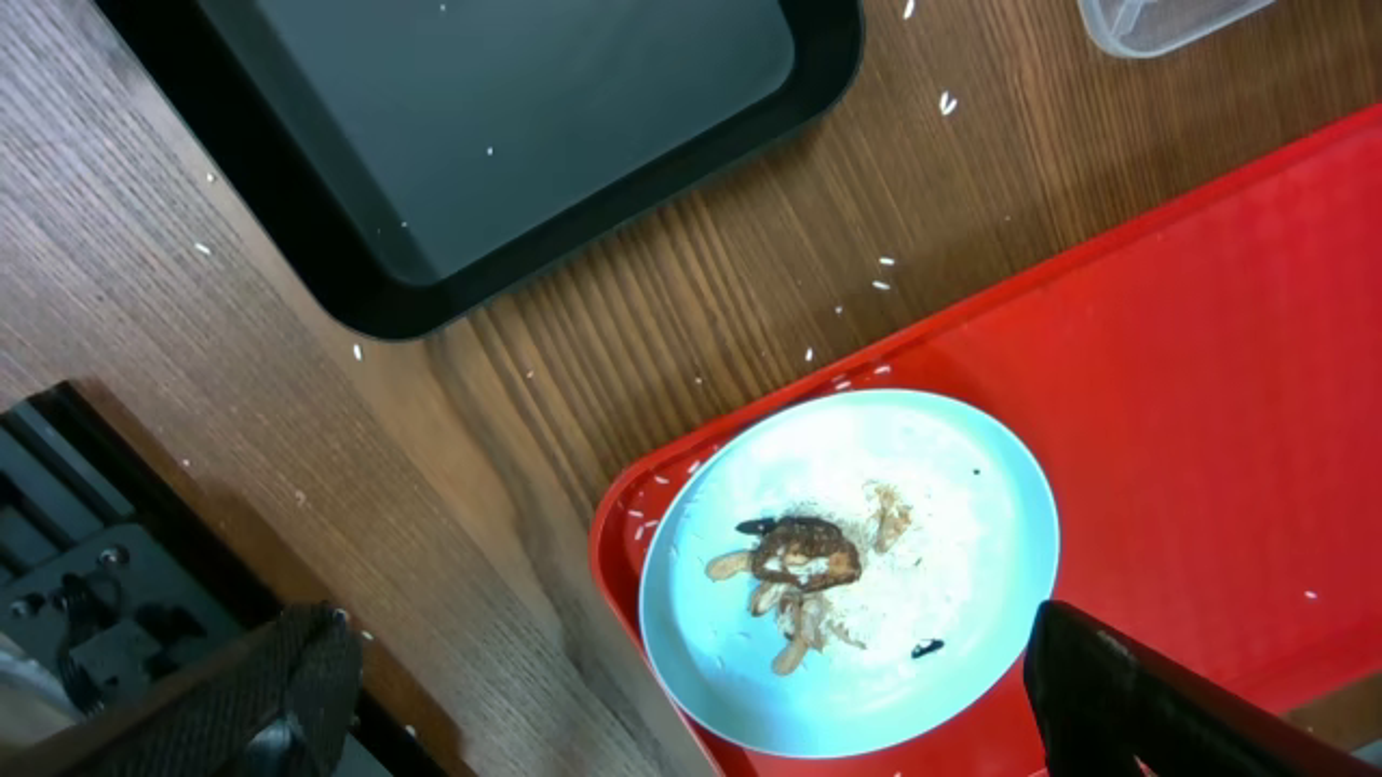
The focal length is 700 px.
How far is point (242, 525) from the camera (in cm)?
28.1
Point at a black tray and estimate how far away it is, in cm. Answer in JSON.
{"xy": [396, 273], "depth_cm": 25.1}
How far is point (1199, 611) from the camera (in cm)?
35.7
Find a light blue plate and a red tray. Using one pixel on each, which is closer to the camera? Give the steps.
Light blue plate: at (836, 711), depth ≈ 33.6 cm
Red tray: at (1169, 355), depth ≈ 30.4 cm
Depths: 30.4 < 33.6
Closer to the camera: red tray
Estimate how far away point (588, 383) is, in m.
0.28
